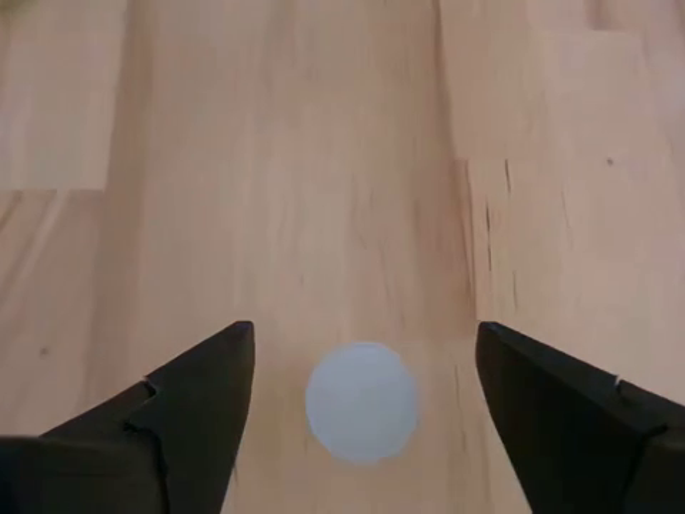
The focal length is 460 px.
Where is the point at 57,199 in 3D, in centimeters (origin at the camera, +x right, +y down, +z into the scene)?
(-10.9, -2.2, 17.4)

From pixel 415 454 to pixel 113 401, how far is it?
12.0 centimetres

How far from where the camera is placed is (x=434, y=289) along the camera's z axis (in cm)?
17.7

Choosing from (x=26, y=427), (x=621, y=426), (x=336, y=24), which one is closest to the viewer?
(x=621, y=426)

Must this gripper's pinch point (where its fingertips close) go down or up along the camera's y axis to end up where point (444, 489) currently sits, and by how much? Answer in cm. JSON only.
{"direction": "down", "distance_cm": 5.9}

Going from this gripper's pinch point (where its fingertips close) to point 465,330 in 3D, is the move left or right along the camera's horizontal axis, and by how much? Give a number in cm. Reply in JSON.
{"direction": "right", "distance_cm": 3.8}

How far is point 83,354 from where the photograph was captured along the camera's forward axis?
15.9cm

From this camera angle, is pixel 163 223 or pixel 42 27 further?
pixel 42 27

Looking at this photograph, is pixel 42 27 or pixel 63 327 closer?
pixel 63 327

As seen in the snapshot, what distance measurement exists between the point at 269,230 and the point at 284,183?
0.021 meters

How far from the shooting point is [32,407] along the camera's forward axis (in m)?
0.153

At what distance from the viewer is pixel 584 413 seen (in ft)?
0.230

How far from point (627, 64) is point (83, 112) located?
23.8 centimetres

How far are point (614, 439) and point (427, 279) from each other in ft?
0.375

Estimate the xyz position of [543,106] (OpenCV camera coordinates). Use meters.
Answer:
(0.087, -0.065, 0.203)

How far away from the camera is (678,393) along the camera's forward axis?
173mm

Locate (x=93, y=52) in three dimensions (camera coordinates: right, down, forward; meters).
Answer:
(-0.106, -0.087, 0.194)

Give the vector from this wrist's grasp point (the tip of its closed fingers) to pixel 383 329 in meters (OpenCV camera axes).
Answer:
(0.007, 0.007, 0.061)

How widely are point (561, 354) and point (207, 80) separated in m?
0.172

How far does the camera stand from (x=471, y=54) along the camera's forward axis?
208mm

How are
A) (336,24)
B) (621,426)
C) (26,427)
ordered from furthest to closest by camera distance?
1. (336,24)
2. (26,427)
3. (621,426)

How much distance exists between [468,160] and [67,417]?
177 millimetres

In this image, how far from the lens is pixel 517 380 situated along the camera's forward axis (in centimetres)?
8.9

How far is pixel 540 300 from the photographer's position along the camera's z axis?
17.9 cm

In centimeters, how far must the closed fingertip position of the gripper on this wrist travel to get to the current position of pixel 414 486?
7.7

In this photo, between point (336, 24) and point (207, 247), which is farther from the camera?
point (336, 24)

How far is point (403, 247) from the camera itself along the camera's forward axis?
0.591 ft
